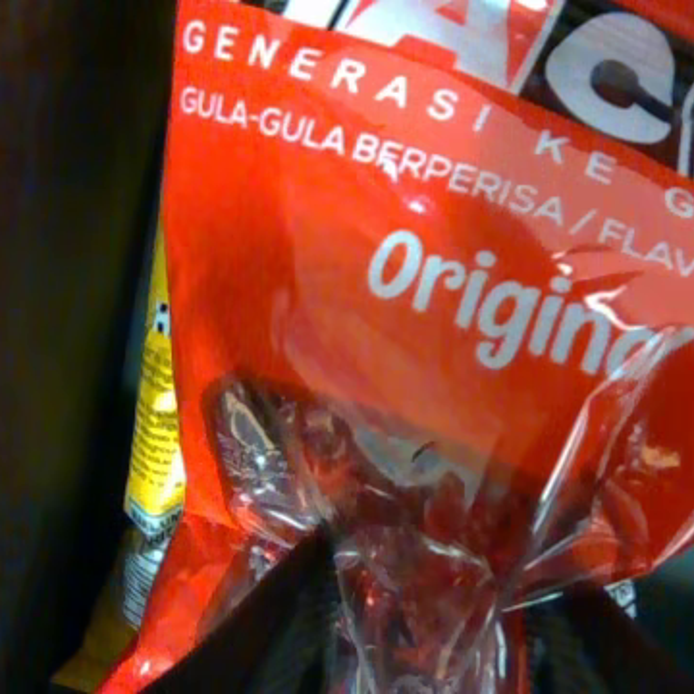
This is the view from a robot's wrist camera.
I need to center on the red snack packet at pixel x=600, y=243. Shift left or right?

right

Give the depth of the red snack packet at pixel x=600, y=243 relative to the camera. Use cm.

6.5

